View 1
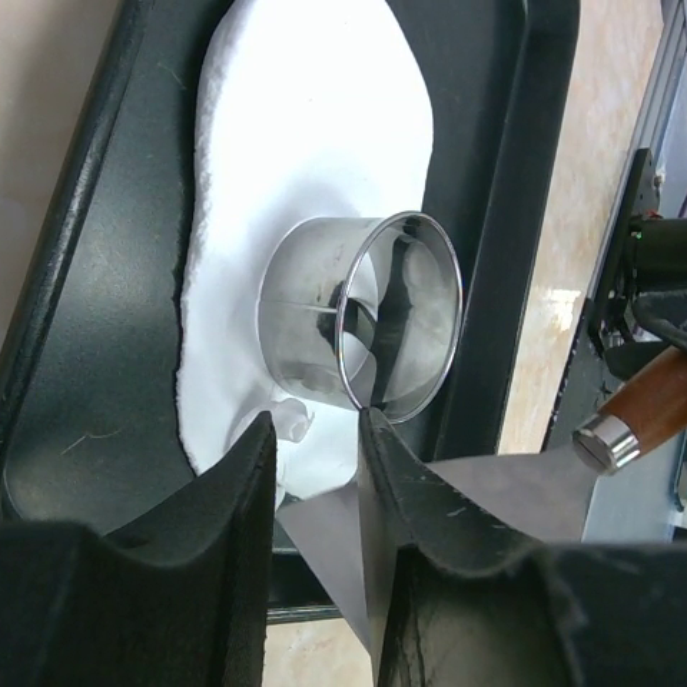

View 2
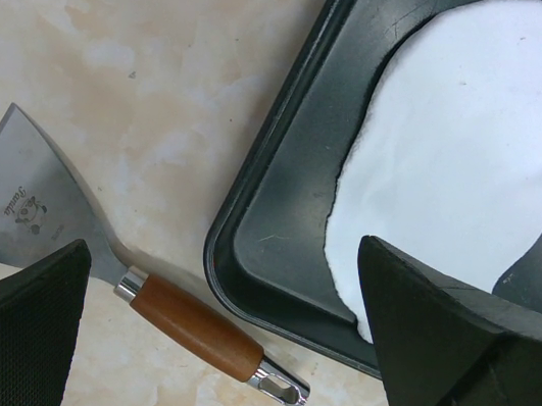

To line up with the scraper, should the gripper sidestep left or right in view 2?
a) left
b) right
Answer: a) left
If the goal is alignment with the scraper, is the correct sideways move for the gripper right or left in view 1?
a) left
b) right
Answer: b) right
